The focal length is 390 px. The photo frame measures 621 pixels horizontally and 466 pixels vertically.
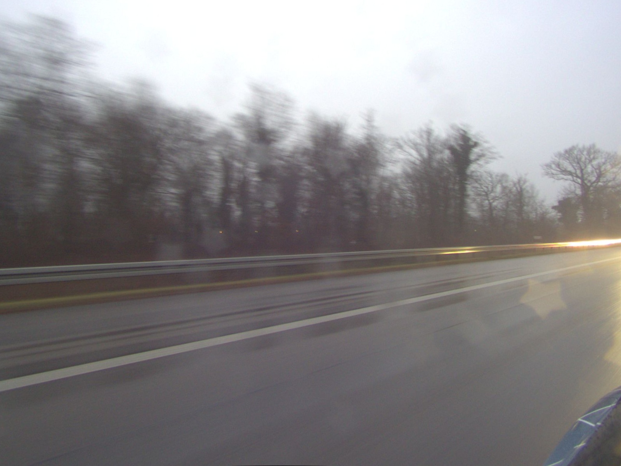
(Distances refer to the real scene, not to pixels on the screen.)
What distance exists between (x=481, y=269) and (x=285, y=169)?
22.7 meters

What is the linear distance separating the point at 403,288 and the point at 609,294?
476 centimetres

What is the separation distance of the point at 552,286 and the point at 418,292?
4.27 metres

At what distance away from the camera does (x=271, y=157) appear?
121 feet

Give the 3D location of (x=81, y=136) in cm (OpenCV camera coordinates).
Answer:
(-1481, -600, 2378)

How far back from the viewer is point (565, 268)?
1685cm

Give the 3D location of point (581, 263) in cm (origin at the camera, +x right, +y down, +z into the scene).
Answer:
(1263, 139, 1907)

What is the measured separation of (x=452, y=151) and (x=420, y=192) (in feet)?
48.0

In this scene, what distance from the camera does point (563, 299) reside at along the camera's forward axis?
29.3ft

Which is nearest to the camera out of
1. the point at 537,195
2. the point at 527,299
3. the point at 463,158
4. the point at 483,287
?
the point at 527,299

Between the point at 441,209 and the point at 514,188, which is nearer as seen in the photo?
the point at 441,209

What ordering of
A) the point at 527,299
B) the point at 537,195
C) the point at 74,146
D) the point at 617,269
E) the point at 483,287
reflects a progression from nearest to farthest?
the point at 527,299, the point at 483,287, the point at 617,269, the point at 74,146, the point at 537,195

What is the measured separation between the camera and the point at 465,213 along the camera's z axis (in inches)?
2371

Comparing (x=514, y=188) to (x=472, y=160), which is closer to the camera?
(x=472, y=160)

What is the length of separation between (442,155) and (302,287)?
50.9m

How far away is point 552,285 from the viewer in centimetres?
1124

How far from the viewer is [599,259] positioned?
71.9ft

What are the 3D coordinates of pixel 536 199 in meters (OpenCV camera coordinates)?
(39.60, -5.64, 71.12)

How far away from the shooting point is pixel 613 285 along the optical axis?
1170 centimetres

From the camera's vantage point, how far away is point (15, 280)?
276 inches

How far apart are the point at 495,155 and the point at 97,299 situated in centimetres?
6042

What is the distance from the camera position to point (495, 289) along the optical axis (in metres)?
10.3
